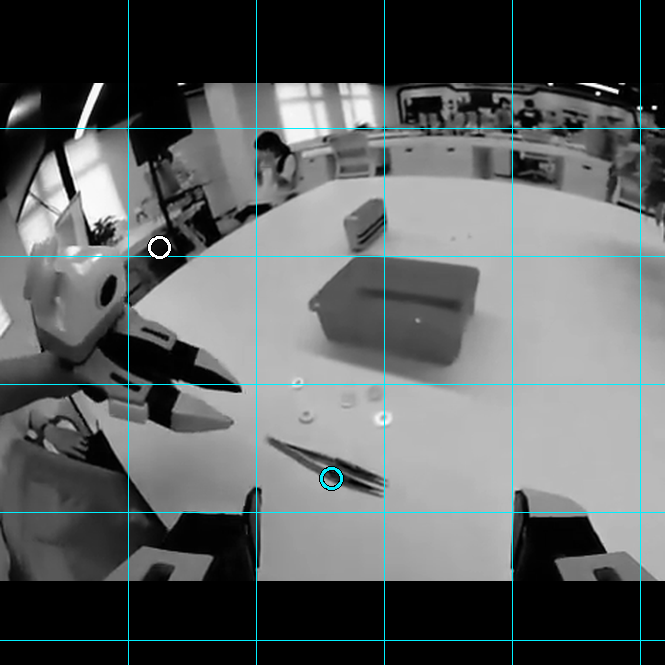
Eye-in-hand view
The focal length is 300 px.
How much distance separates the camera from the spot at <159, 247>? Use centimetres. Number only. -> 229.4
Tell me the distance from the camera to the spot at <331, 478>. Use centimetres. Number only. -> 22.3
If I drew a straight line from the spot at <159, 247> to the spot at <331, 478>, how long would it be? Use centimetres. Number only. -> 274.7
